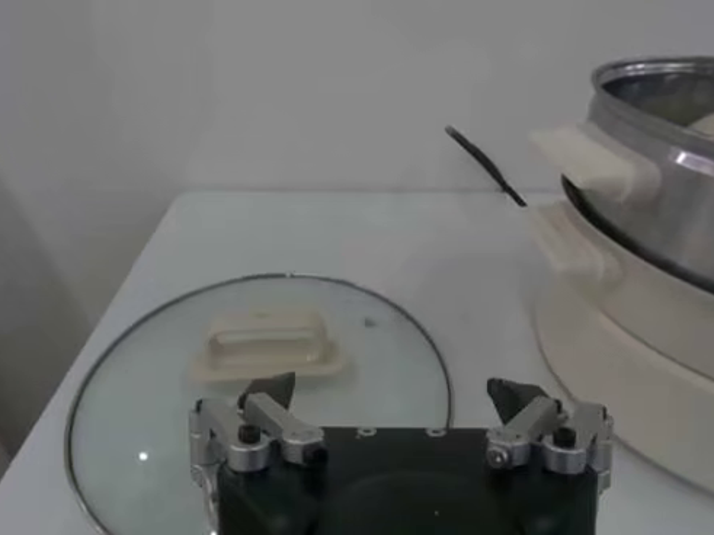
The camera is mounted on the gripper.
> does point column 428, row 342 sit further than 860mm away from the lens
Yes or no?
no
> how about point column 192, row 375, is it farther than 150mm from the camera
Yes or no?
yes
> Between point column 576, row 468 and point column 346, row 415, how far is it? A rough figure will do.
228mm
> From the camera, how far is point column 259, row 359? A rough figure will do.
346mm
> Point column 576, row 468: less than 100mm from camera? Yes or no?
no
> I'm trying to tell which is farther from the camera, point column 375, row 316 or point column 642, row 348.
point column 375, row 316
